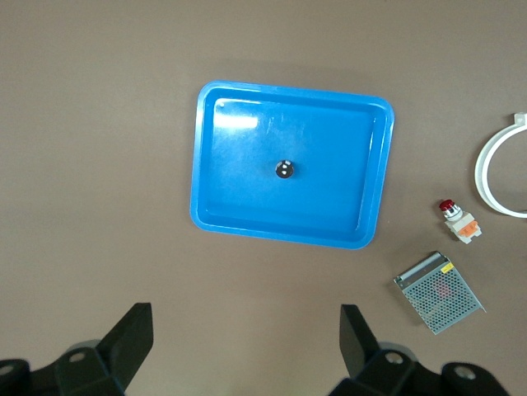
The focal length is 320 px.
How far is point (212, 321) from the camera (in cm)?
64.7
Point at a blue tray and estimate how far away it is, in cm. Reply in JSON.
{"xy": [333, 135], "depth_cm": 56.9}
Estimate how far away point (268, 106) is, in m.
0.568
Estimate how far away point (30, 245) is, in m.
0.643
